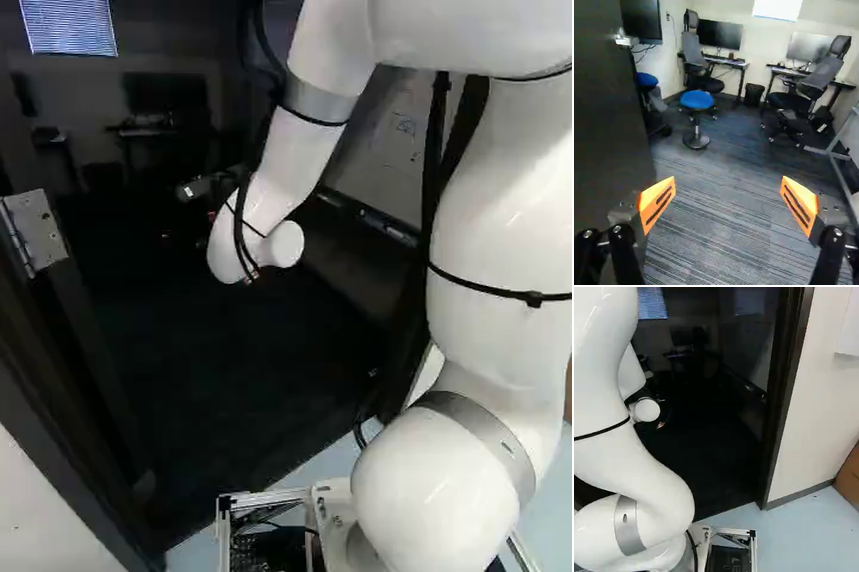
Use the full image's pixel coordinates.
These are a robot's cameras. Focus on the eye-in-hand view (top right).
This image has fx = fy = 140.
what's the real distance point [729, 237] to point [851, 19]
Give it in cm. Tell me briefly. I'd say 329.1cm.
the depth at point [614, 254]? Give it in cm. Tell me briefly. 8.6cm from the camera.
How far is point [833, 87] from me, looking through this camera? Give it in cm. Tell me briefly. The camera is 239.0cm from point [833, 87].
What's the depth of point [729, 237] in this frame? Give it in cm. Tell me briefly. 91.7cm or so.
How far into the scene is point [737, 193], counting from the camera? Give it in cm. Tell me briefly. 119.6cm from the camera.
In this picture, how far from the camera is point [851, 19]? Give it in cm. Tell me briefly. Estimated at 195.2cm.
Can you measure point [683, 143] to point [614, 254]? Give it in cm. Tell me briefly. 158.6cm or so.
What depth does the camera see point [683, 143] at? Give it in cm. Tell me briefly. It's roughly 164.0cm from the lens.
